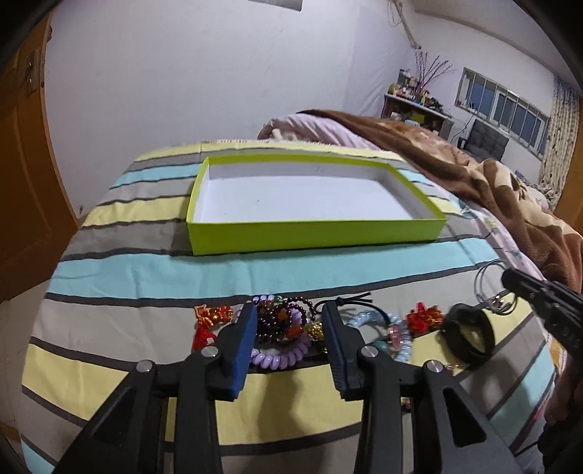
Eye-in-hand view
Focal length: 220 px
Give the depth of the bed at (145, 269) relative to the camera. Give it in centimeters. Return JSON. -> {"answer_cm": 16.3}
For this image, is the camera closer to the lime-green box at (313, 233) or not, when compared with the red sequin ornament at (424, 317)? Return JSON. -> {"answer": false}
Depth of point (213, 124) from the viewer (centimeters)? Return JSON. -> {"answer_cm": 111.0}
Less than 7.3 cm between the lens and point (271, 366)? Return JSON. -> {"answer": false}
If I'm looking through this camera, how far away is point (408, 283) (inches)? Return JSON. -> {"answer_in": 7.3}
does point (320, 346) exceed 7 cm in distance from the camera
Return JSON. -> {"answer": true}
